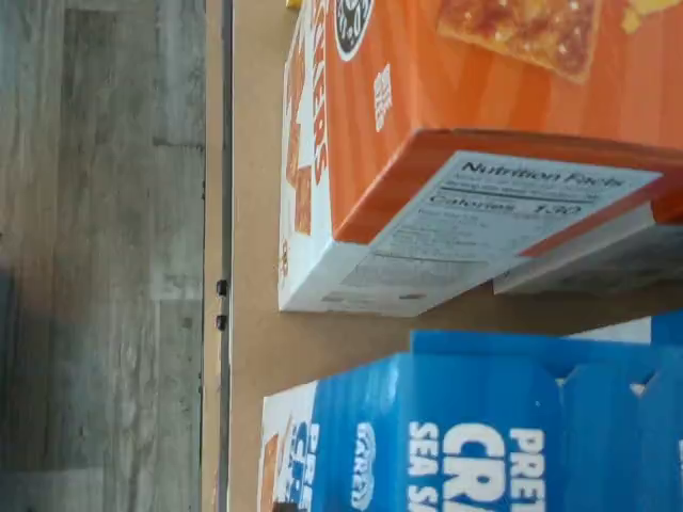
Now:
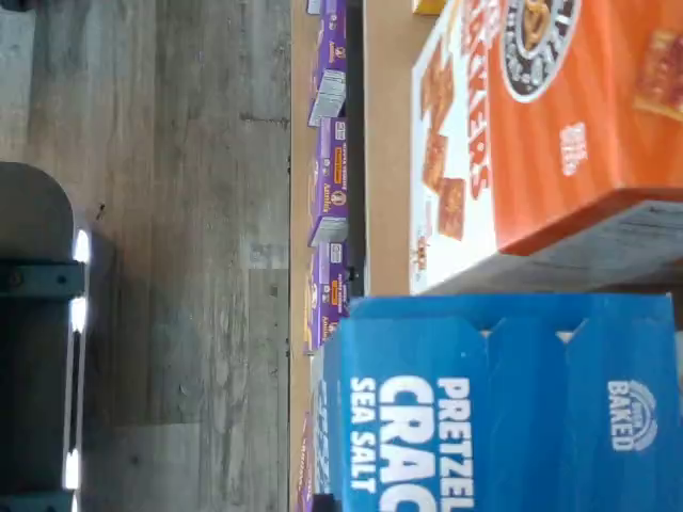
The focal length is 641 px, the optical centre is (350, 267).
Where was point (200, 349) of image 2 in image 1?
[104, 387]
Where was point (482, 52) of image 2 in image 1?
[322, 19]
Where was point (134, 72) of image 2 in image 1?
[39, 94]
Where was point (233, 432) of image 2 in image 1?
[140, 477]
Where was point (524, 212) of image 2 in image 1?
[349, 187]
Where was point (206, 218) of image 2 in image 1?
[114, 246]
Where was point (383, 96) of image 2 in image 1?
[252, 92]
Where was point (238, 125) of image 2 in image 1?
[150, 150]
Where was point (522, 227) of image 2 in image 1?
[348, 205]
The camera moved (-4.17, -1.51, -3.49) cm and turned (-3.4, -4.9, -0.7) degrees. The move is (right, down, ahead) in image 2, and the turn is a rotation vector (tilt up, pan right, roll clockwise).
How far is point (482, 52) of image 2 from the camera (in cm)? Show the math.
In image 1: (322, 19)
Lens distortion: small
With the camera's turn undone = (322, 19) rotated by (3.4, 4.9, 0.7) degrees = (380, -26)
Shift in x = 380 - 482 = -102 px
Pixels from centre = 380 - 350 = 30 px
Depth = (focal length · move right - pixels from centre · move ahead) / shift = (641 · (-4.17) - 30 · (-3.49)) / (-102) = (-2672.97 - (-104.7)) / (-102) = -2568.27 / (-102) = 25.2 cm
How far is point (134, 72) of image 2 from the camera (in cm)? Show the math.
In image 1: (39, 94)
Lens distortion: small
With the camera's turn undone = (39, 94) rotated by (3.4, 4.9, 0.7) degrees = (102, 56)
Shift in x = 102 - 134 = -32 px
Pixels from centre = 102 - 350 = -248 px
Depth = (focal length · move right - pixels from centre · move ahead) / shift = (641 · (-4.17) - (-248) · (-3.49)) / (-32) = (-2672.97 - 865.52) / (-32) = -3538.49 / (-32) = 110.6 cm
